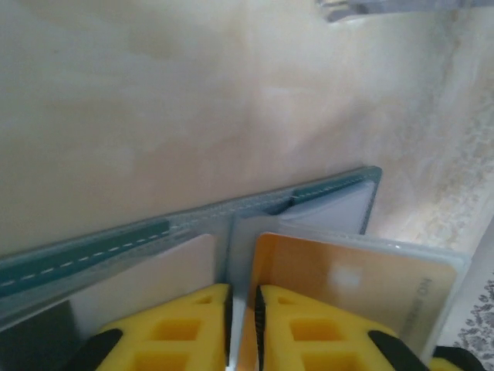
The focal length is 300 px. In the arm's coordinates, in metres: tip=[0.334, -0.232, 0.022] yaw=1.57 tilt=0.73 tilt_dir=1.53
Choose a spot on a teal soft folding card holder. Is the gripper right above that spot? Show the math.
Teal soft folding card holder: pixel (116, 247)
Spot straight below the gripper: (244, 299)
Gap right in the picture ≈ -0.031 m
Gap up in the picture ≈ 0.031 m
Picture right, in the arm's axes = (cos(yaw), sin(yaw)) = (cos(1.57), sin(1.57)) = (0.001, 1.000)
Picture up, in the arm's axes = (-sin(yaw), cos(yaw)) = (-1.000, 0.001)
Move = gap right × picture right + gap up × picture up = -0.031 × (0.001, 1.000) + 0.031 × (-1.000, 0.001) = (-0.031, -0.031) m
New position = tip + move = (0.334, -0.232) + (-0.031, -0.031) = (0.303, -0.263) m
Length of the move = √((-0.031)² + (-0.031)²) = 0.044 m
Lined up (within 0.02 m)? 0.044 ≥ 0.02, so no
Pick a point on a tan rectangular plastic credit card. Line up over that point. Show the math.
Tan rectangular plastic credit card: pixel (363, 282)
Spot straight below the gripper: (244, 299)
Gap right in the picture ≈ 0.018 m
Gap up in the picture ≈ 0.014 m
Picture right, in the arm's axes = (cos(yaw), sin(yaw)) = (cos(1.57), sin(1.57)) = (0.001, 1.000)
Picture up, in the arm's axes = (-sin(yaw), cos(yaw)) = (-1.000, 0.001)
Move = gap right × picture right + gap up × picture up = 0.018 × (0.001, 1.000) + 0.014 × (-1.000, 0.001) = (-0.014, 0.018) m
New position = tip + move = (0.334, -0.232) + (-0.014, 0.018) = (0.320, -0.214) m
Length of the move = √((-0.014)² + 0.018²) = 0.023 m
Lined up before moving (within 0.02 m)? 0.023 ≥ 0.02, so no
